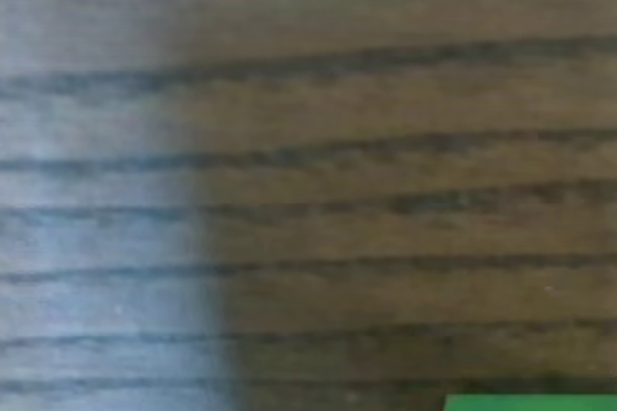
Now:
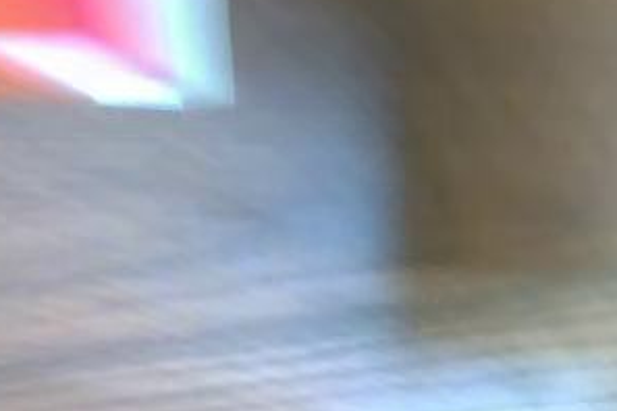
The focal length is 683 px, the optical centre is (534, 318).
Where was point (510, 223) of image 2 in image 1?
out of view
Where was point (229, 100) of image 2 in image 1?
out of view
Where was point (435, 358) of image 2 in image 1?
out of view
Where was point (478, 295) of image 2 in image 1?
out of view
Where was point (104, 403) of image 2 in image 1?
out of view
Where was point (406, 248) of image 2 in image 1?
out of view
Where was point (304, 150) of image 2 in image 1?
out of view
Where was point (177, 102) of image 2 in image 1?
out of view
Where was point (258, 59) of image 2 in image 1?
out of view
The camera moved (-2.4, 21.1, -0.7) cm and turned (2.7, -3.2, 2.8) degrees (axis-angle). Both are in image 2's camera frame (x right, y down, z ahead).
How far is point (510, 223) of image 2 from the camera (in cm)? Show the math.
In image 1: out of view, so can't triangulate
Depth ≈ 16.6 cm
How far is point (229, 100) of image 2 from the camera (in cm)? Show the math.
In image 1: out of view, so can't triangulate
Depth ≈ 15.6 cm
